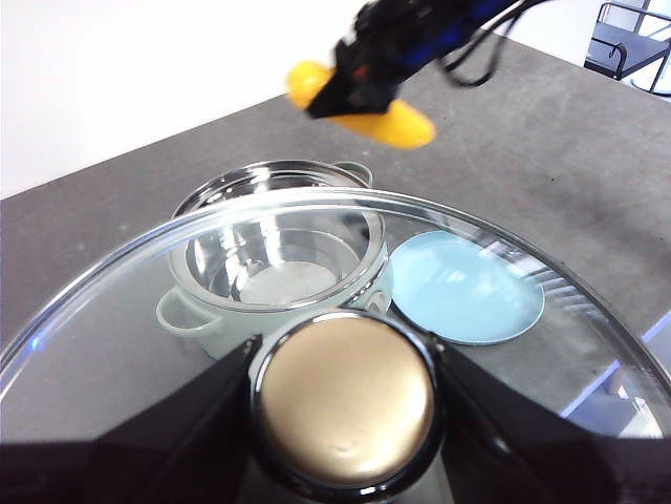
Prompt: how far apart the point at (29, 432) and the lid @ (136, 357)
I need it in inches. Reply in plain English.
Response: The distance is about 4.9 inches.

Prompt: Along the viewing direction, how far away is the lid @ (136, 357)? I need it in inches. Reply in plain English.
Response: About 22.0 inches from the camera.

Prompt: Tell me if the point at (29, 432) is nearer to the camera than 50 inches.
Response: yes

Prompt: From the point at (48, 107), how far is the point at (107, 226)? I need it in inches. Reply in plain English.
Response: Estimated: 8.7 inches.

